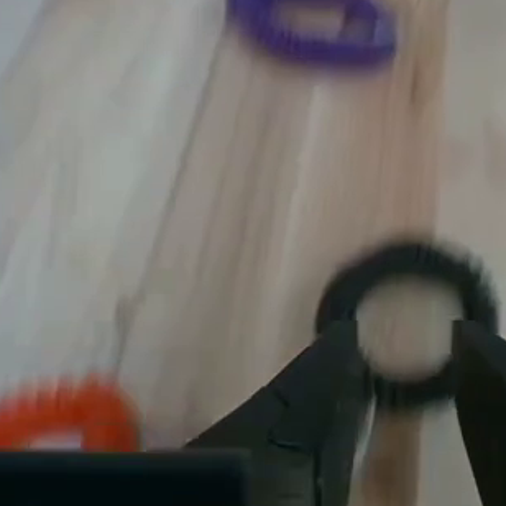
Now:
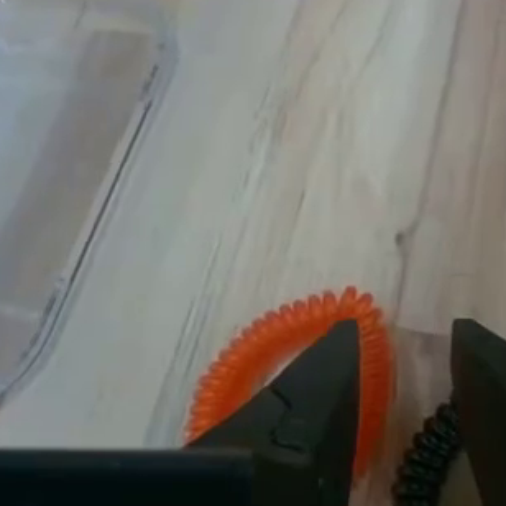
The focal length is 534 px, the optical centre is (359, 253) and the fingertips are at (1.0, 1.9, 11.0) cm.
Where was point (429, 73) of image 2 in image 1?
[169, 137]
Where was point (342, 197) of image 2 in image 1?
[58, 261]
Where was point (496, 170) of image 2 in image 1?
[229, 244]
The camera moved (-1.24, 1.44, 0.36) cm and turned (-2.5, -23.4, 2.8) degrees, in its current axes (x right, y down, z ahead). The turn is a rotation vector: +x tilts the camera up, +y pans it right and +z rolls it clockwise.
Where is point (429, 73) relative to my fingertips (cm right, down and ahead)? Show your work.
Match in image 1: (169, 137)
Lens distortion: small
Without the rotation = (169, 137) rotated by (2.5, 23.4, -2.8) degrees = (388, 123)
Disparity in y = 123 - 73 = 50 px
Pixels from centre = 123 - 253 = -130 px
Depth = (focal length * move down - pixels from centre * move ahead) / disparity = (534 * 1.44 - (-130) * 0.36) / 50 = (768.96 - (-46.8)) / 50 = 815.76 / 50 = 16.3 cm
Right of the camera = (x - centre x) * depth / focal length = (429 - 359) * 16.3 / 534 = 2.1 cm
Down from the camera = (y - centre y) * depth / focal length = (73 - 253) * 16.3 / 534 = -5.5 cm
From the fingertips = (right, down, depth) - fingertips = (2.1, -5.5, 16.3) - (1.0, 1.9, 11.0) = (1.1, -7.4, 5.3) cm
Would the fingertips close on that exact spot? no
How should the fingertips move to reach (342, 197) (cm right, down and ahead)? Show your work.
Match in image 1: (58, 261)
Lens distortion: small
Without the rotation = (58, 261) rotated by (2.5, 23.4, -2.8) degrees = (303, 246)
Disparity in y = 246 - 197 = 49 px
Pixels from centre = 246 - 253 = -7 px
Depth = (focal length * move down - pixels from centre * move ahead) / disparity = (534 * 1.44 - (-7) * 0.36) / 49 = (768.96 - (-2.52)) / 49 = 771.48 / 49 = 15.7 cm
Right of the camera = (x - centre x) * depth / focal length = (342 - 359) * 15.7 / 534 = -0.5 cm
Down from the camera = (y - centre y) * depth / focal length = (197 - 253) * 15.7 / 534 = -1.6 cm
From the fingertips = (right, down, depth) - fingertips = (-0.5, -1.6, 15.7) - (1.0, 1.9, 11.0) = (-1.5, -3.5, 4.7) cm
Would the fingertips close on that exact spot? no
